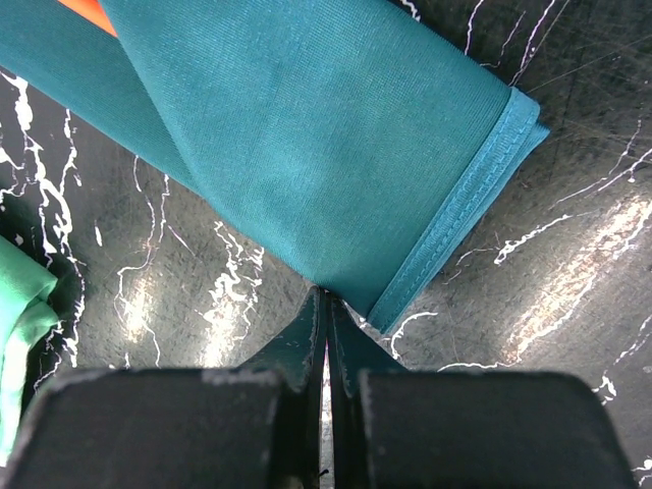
### Compared with the point at <170, 144>, is the point at <36, 293> closer to the camera?
no

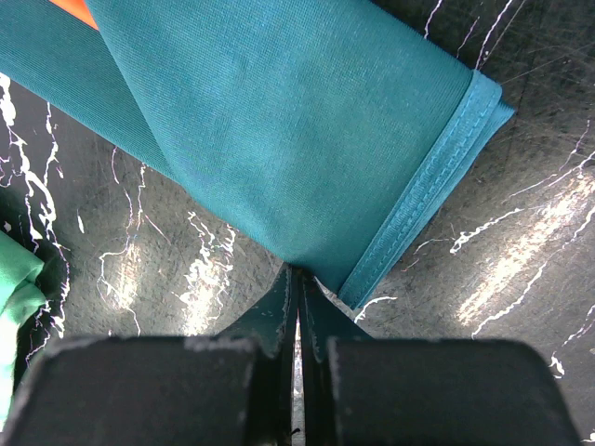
### Compared with the point at <570, 297>, is the point at <34, 187> closer to the camera?
no

